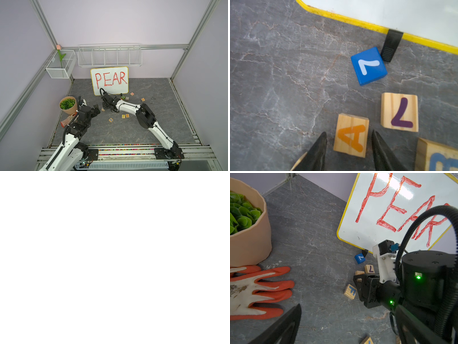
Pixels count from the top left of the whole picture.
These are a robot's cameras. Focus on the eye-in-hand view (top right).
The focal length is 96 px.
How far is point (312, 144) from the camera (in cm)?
10.1
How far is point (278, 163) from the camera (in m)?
0.102
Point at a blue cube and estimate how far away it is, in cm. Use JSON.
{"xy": [368, 65], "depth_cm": 9.6}
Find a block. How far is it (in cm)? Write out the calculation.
Pixel: (351, 135)
Edge pixels: (335, 132), (367, 137)
Apparent size = √((367 - 335)² + (137 - 132)²) = 32 px
Actual size ≈ 2.9 cm
Depth = focal length × actual size / apparent size = 96 × 2.9 / 32 = 8.7 cm
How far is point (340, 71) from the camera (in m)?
0.112
